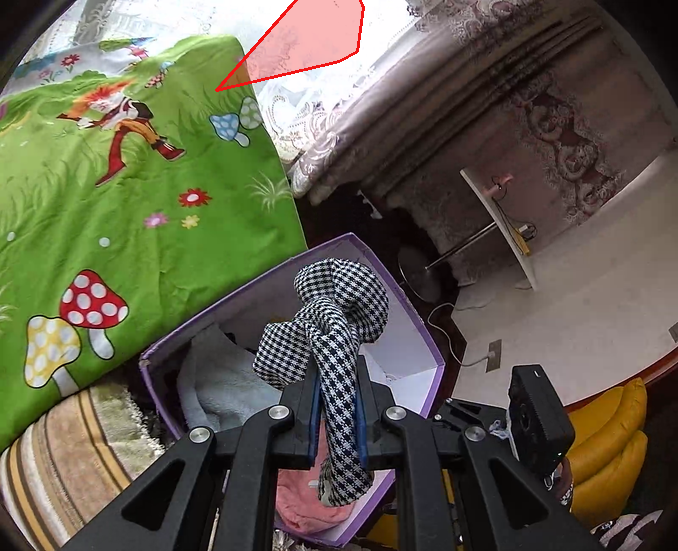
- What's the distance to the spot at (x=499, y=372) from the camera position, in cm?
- 112.7 centimetres
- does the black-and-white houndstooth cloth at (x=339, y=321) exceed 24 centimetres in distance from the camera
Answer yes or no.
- No
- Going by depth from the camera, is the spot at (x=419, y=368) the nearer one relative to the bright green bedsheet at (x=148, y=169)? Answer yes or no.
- No
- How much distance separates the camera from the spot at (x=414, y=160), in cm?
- 140.9 centimetres
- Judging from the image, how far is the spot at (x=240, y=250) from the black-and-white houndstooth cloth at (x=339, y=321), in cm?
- 17.0 centimetres
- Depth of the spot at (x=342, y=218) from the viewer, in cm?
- 155.1 centimetres
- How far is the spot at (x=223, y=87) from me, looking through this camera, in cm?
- 24.6 centimetres
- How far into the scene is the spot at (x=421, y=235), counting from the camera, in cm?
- 180.0 centimetres
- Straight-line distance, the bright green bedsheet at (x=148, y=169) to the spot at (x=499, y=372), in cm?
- 151.8 centimetres
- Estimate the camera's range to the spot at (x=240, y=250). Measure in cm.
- 24.1 centimetres
